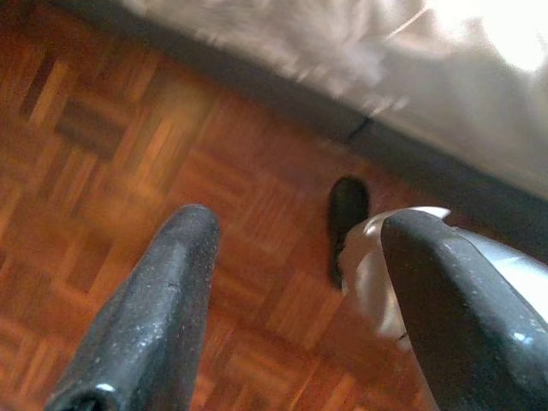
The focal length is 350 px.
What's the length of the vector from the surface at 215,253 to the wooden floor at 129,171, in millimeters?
679 mm
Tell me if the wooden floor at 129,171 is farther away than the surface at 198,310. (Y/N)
Y
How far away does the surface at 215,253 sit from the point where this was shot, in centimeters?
10 cm
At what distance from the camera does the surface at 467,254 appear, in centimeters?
7 cm
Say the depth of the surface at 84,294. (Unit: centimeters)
73 cm
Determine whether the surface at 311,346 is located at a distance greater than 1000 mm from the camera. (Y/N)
N
